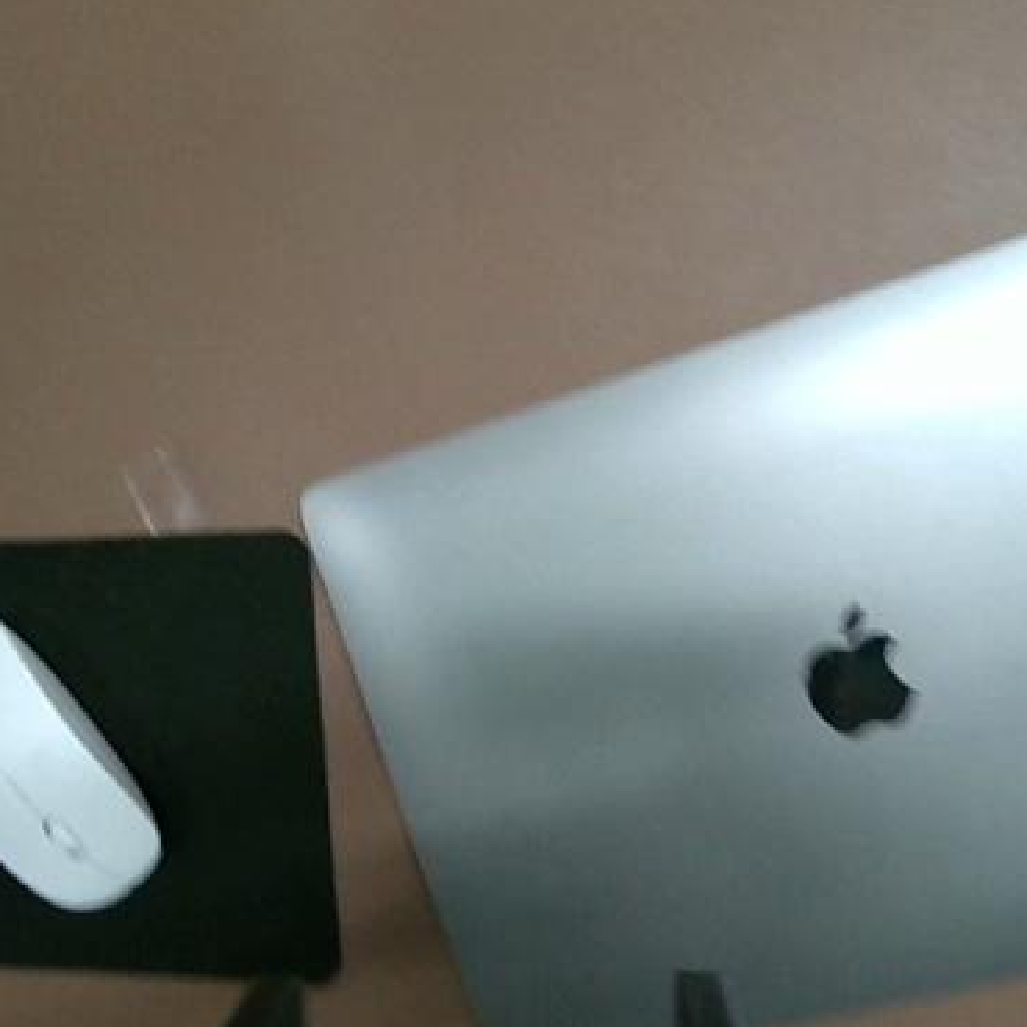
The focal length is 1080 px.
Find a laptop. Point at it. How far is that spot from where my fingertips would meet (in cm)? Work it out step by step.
Where the fingertips would meet: pixel (490, 1026), depth ≈ 16.4 cm
Laptop: pixel (884, 637), depth ≈ 32.2 cm
Ahead = object depth − fingertip depth = 32.2 − 16.4 = 15.8 cm
Right of the fingertips ≈ 10.8 cm
Down from the fingertips ≈ -5.7 cm
Distance = √(ahead² + right² + down²) = √(15.8² + 10.8² + (-5.7)²) = 20.0 cm
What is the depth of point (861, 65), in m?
0.307
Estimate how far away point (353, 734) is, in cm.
36.6
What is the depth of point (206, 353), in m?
0.357
